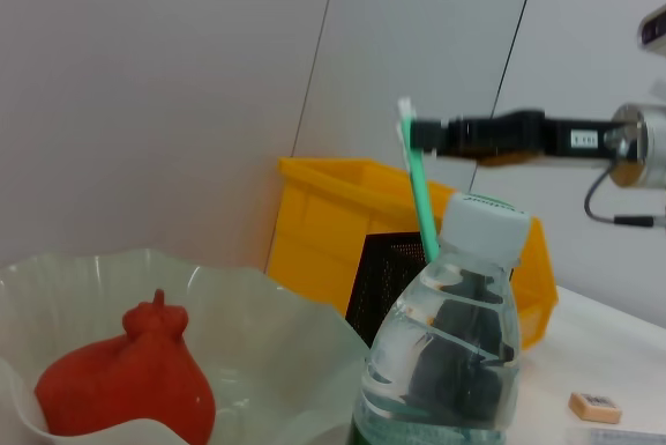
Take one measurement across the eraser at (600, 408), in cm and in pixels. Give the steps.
Real span ≈ 3.6 cm
Edges: (570, 405), (620, 411)
Span in the image = √((620 − 570)² + (411 − 405)²) = 50 px
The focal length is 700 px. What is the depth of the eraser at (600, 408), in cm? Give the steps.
Depth = focal length × real span ÷ span in the image = 700 × 3.6 ÷ 50 = 50.4 cm
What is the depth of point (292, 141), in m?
0.613
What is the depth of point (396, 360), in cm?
25.9
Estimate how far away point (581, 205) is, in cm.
90.1
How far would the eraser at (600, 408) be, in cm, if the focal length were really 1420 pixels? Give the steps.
Depth = focal length × real span ÷ span in the image = 1420 × 3.6 ÷ 50 = 102.2 cm
